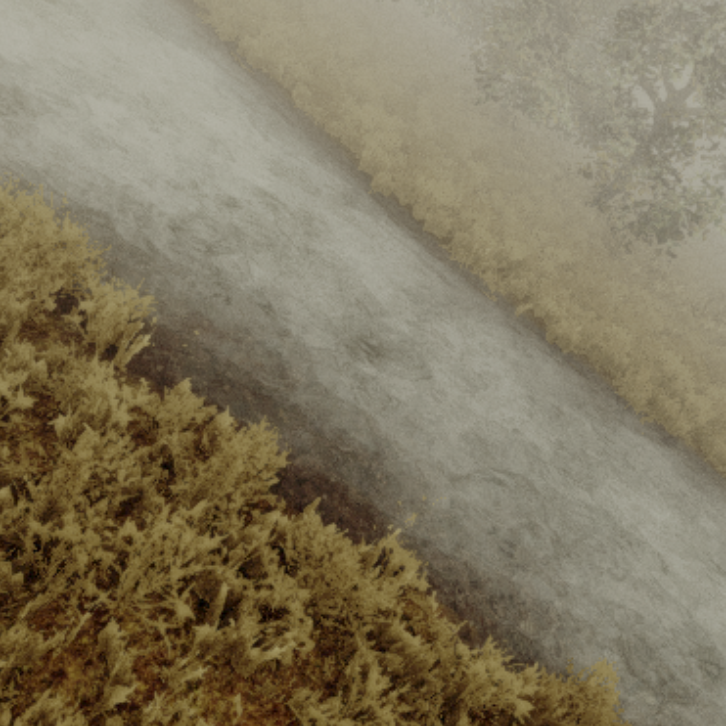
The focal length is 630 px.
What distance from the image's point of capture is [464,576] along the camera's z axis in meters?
5.26

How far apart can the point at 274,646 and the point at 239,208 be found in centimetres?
520

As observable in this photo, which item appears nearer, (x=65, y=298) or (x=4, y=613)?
(x=4, y=613)

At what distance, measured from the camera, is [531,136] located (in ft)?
67.1

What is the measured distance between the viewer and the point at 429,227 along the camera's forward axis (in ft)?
33.6

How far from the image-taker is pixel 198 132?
824 centimetres

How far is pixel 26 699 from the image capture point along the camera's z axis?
298 centimetres

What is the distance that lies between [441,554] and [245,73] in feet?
29.7

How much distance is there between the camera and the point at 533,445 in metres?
7.50

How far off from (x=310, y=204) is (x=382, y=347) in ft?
8.97

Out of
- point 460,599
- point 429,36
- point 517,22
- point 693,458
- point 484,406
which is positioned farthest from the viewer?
point 429,36

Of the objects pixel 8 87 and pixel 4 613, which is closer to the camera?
pixel 4 613

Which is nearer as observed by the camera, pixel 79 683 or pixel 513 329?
pixel 79 683

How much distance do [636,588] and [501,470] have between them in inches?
69.8

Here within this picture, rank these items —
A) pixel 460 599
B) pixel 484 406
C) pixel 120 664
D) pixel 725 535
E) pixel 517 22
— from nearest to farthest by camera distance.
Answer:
pixel 120 664
pixel 460 599
pixel 484 406
pixel 725 535
pixel 517 22

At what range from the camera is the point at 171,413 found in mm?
4346

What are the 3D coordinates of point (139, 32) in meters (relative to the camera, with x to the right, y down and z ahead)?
(-3.56, -5.30, 9.45)

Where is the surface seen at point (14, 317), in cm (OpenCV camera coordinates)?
(-229, -31, 405)

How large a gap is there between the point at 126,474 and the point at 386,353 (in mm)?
3730

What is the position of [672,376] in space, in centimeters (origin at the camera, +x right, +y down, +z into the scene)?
(542, 18, 1120)

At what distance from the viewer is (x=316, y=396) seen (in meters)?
5.76

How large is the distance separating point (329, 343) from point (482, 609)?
9.30ft

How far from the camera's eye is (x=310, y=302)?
6832 mm
